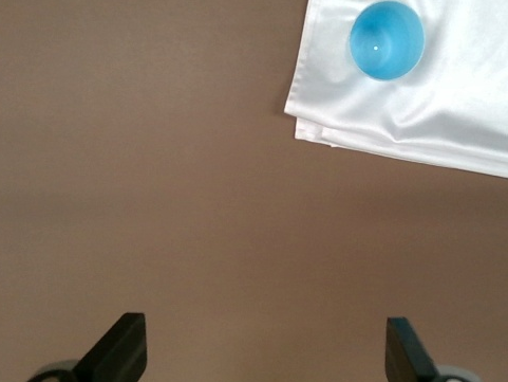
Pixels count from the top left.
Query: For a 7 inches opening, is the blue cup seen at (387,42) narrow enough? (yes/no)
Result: yes
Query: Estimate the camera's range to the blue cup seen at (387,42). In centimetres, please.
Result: Maybe 42 centimetres.
